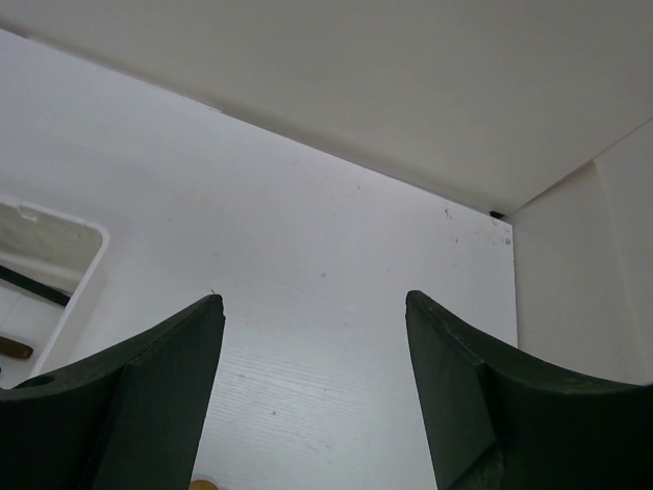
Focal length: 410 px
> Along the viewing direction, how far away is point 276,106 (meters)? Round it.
0.50
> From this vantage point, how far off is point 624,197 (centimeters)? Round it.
44
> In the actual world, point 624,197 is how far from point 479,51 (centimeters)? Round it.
23
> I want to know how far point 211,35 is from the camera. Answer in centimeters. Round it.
43
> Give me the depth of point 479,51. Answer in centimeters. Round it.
39
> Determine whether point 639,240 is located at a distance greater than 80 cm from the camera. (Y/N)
N
